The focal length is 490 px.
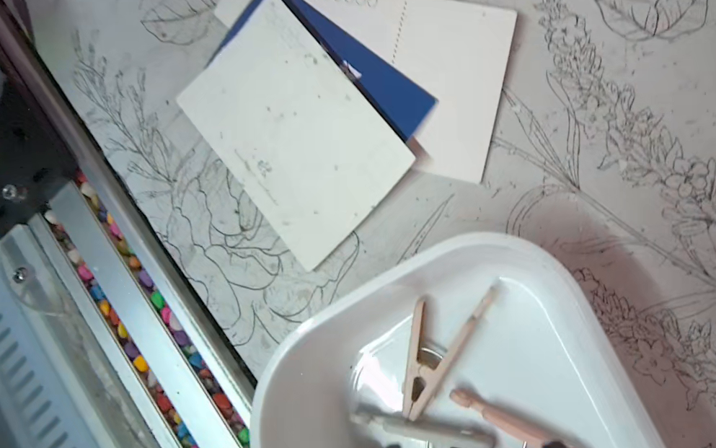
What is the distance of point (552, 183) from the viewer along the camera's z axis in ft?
0.875

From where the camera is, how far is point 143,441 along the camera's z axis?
33.7 cm

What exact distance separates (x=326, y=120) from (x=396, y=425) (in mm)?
172

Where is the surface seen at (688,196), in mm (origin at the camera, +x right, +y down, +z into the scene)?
(184, -14, 238)

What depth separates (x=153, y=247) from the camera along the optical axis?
1.181ft

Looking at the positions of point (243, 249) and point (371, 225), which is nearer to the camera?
point (371, 225)

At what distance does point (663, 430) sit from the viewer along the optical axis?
0.234 metres

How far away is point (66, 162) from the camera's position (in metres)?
0.378

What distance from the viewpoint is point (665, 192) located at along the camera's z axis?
24.3 centimetres

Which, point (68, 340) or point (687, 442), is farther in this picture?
point (68, 340)

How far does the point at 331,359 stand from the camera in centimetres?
27.7

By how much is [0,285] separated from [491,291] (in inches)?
12.84

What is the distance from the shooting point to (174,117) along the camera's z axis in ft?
1.195

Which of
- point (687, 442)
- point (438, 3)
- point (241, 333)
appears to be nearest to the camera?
point (687, 442)

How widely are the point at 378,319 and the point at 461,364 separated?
0.173 feet

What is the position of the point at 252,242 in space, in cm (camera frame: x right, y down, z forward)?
(-6.2, 1.0, 33.3)

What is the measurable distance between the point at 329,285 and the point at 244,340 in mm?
62

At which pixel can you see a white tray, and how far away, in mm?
(287,408), 251 mm
